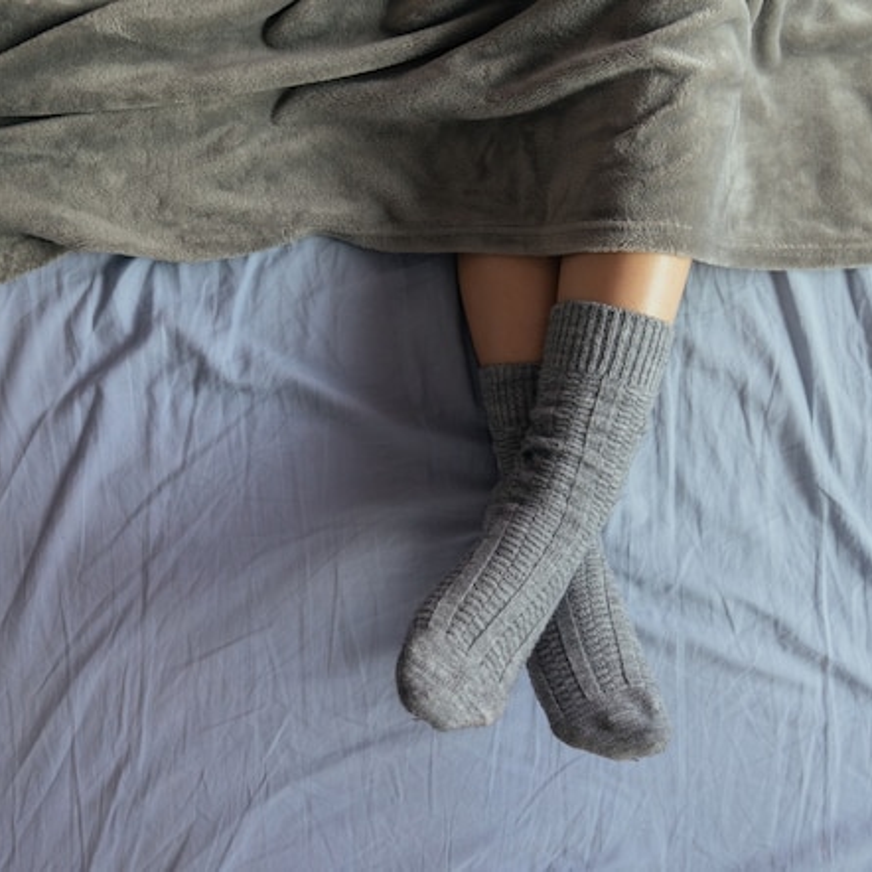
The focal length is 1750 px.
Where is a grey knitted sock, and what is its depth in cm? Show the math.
Pixel: (537, 515)
Opposite edges: (435, 725), (636, 314)
Apparent span = √((636 - 435)² + (725 - 314)²) = 458 px
Physical span ≈ 34.0 cm
Distance = focal length × physical span / apparent span = 1750 × 34.0 / 458 = 129.9 cm
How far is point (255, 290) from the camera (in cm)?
142.3
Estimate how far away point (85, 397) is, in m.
1.393
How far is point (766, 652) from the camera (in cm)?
139.5
